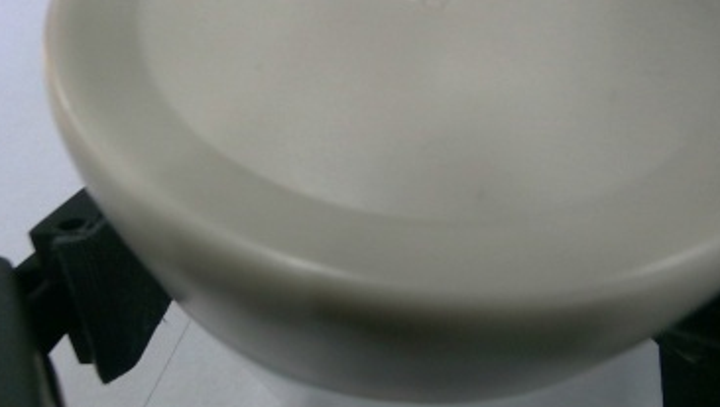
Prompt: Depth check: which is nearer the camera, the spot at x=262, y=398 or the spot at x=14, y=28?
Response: The spot at x=262, y=398.

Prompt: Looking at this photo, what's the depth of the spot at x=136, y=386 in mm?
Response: About 174 millimeters.

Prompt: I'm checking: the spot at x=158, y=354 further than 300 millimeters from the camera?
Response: No.

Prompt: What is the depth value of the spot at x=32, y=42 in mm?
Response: About 276 millimeters.

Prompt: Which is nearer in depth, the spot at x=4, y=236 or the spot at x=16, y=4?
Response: The spot at x=4, y=236.

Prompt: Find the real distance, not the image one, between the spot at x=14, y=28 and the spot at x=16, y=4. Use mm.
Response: About 26 millimeters.

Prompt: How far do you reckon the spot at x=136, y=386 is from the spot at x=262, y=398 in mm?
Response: About 52 millimeters.

